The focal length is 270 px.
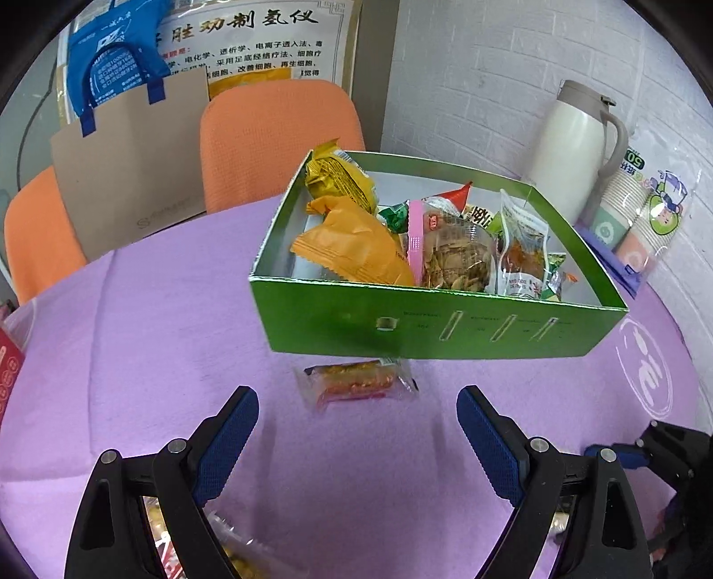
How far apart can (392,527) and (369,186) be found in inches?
10.25

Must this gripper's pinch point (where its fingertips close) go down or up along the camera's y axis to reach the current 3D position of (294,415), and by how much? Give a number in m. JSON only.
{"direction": "down", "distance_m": 0.026}

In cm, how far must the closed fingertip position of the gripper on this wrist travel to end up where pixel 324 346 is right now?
4.6

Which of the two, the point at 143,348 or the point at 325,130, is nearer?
the point at 143,348

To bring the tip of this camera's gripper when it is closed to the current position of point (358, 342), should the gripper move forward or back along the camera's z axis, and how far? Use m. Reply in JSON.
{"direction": "forward", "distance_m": 0.034}

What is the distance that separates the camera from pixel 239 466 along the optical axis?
126mm

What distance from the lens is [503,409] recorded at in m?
0.160

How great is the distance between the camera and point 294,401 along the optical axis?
15.6cm

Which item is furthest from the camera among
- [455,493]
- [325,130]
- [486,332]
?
[325,130]

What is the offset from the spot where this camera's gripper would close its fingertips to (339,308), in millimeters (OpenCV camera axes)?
(-9, -37, 8)

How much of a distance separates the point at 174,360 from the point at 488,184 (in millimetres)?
357

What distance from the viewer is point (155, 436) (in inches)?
4.97

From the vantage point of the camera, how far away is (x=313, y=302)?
0.136 m

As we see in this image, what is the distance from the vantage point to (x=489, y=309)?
13.7 centimetres

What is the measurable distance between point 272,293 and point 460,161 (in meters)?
0.691

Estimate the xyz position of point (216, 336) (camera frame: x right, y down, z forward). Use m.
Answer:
(-0.102, 0.017, 0.179)

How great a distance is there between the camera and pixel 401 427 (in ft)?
0.496

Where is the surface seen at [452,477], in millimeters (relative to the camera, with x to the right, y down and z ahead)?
(54, 95, 131)

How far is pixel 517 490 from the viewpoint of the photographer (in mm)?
56

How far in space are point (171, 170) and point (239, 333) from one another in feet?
1.784

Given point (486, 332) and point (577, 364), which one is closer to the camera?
point (486, 332)

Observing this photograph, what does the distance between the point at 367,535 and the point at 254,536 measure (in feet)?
0.198

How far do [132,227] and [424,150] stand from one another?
0.830 m

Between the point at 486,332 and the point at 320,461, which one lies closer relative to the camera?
the point at 320,461

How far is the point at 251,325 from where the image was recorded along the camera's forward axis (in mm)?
189

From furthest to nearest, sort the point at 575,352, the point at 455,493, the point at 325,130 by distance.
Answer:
the point at 325,130
the point at 575,352
the point at 455,493

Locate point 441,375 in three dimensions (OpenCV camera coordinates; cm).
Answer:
(5.6, 4.2, 17.5)
